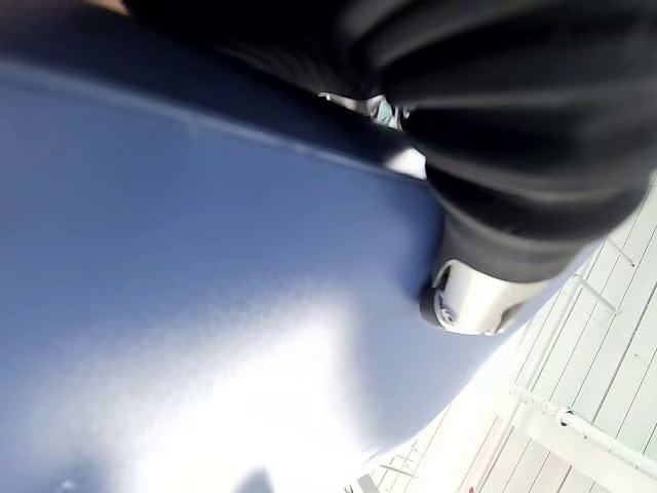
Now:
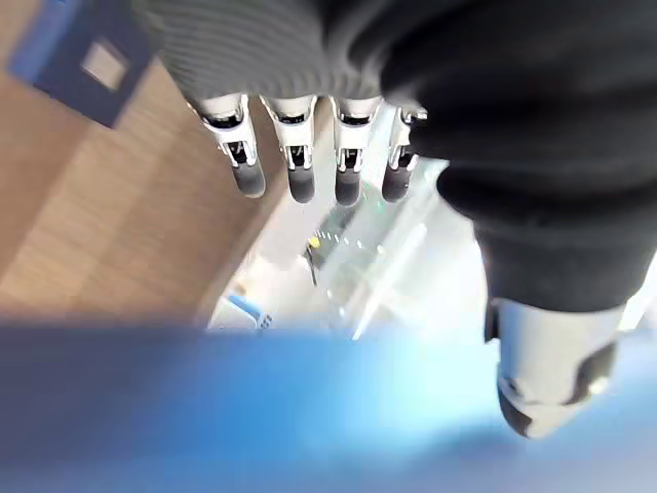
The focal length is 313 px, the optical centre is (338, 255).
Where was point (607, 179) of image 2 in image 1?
on the gripper
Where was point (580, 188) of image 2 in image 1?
on the gripper
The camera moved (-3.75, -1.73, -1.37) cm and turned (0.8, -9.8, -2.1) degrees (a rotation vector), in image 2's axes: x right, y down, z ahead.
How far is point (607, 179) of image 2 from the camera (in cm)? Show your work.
Match in image 1: it moves with the camera, so can't triangulate
Depth by eye ≈ 4.3 cm
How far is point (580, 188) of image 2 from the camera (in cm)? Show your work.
Match in image 1: it moves with the camera, so can't triangulate
Depth by eye ≈ 4.4 cm
